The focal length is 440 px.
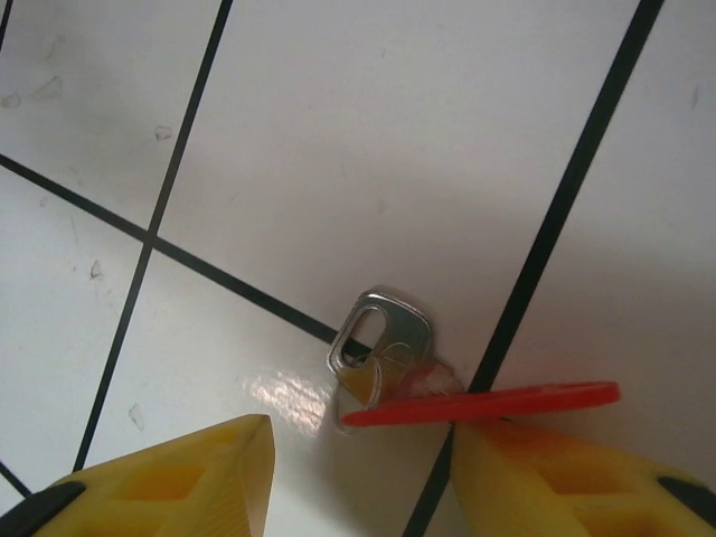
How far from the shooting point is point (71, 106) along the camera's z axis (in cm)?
14.4

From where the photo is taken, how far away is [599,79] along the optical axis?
8.3 centimetres

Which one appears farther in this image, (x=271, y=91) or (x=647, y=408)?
(x=271, y=91)

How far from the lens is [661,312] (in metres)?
0.078

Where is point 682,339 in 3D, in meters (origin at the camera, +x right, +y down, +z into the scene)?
(0.057, 0.012, 0.077)

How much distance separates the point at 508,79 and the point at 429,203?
2.9 centimetres

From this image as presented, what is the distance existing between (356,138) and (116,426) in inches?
4.36

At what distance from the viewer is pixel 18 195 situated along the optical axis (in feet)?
0.506

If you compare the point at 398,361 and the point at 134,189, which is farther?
the point at 134,189

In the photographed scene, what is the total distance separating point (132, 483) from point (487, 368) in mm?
66

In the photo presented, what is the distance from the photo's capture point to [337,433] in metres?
0.103

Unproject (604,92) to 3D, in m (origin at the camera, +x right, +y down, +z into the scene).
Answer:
(0.047, -0.034, 0.083)

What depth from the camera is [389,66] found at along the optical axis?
0.328ft

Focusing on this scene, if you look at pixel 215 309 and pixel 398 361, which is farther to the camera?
pixel 215 309

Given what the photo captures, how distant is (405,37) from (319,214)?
1.74 inches

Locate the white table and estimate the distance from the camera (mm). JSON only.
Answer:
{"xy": [335, 135], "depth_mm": 105}

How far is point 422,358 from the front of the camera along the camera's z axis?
9.5 centimetres

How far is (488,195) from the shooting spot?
0.091 metres
